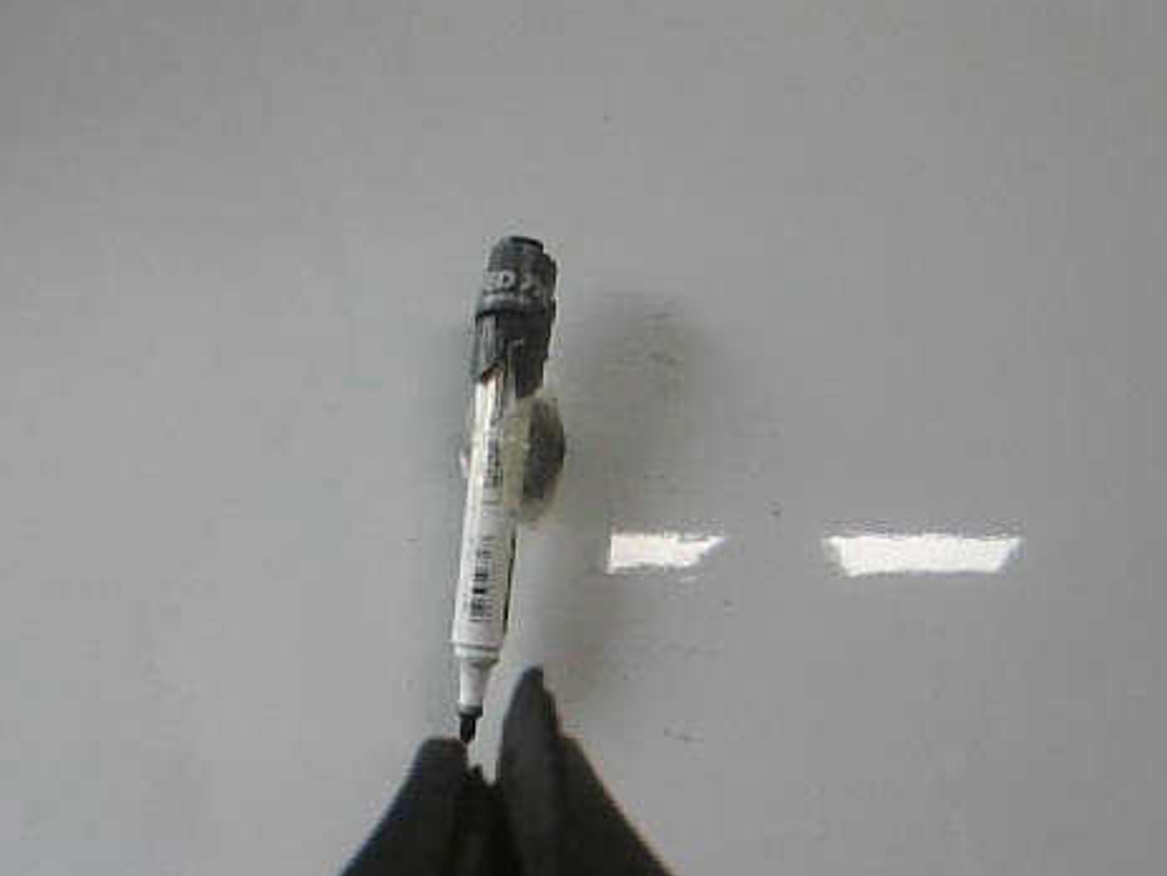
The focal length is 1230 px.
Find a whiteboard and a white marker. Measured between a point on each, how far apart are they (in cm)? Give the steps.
Whiteboard: at (79, 449), depth ≈ 35.8 cm
White marker: at (496, 534), depth ≈ 31.9 cm
Gap in the image plane ≈ 12.3 cm
Depth gap = 35.8 − 31.9 = 3.9 cm
Total distance = √(gap in the image plane² + depth gap²) = √(12.3² + 3.9²) = 12.9 cm
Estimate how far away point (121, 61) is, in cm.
37.1
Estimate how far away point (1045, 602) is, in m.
0.346
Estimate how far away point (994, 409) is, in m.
0.352
